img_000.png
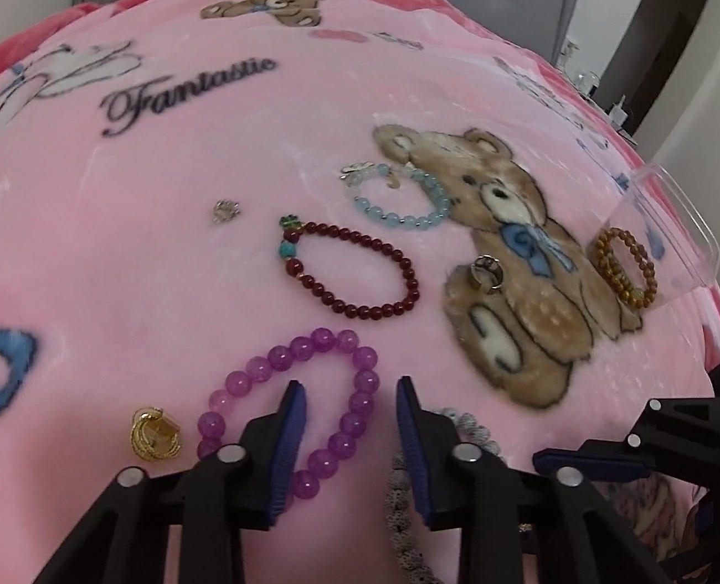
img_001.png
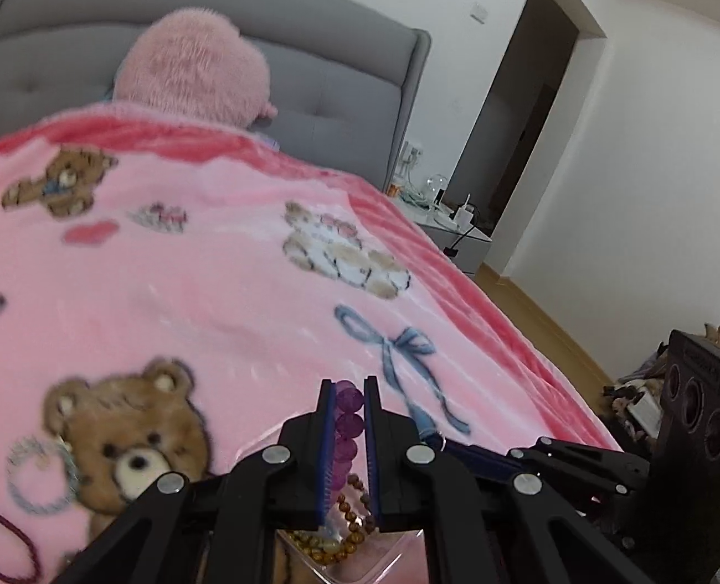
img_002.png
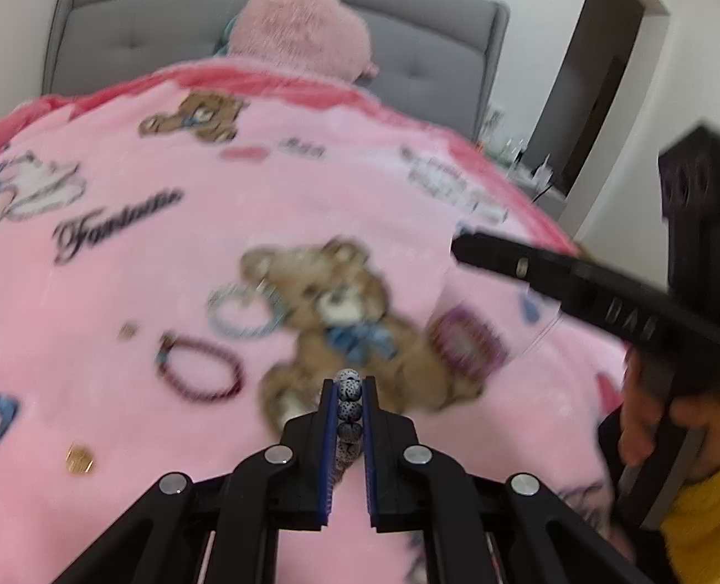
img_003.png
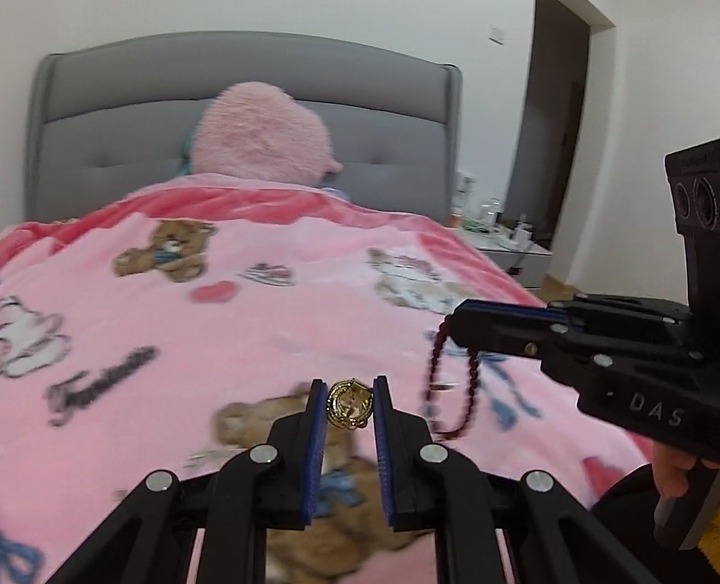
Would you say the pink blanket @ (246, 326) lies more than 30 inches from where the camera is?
no
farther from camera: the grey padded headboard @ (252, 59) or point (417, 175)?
point (417, 175)
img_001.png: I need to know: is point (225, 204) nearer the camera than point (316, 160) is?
yes
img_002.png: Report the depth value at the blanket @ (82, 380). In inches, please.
Estimated at 6.7 inches.
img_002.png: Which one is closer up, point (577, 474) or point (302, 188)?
Point (577, 474), I think.
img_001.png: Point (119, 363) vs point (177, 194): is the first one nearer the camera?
yes
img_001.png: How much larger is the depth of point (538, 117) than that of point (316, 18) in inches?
About 101.9 inches further away.
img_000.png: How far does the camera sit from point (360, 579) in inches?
Somewhere near 3.1 inches.
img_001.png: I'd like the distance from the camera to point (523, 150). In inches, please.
139.5 inches.
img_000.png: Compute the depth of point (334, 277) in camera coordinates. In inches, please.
Roughly 5.9 inches.
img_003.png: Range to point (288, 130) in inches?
Close to 33.3 inches.
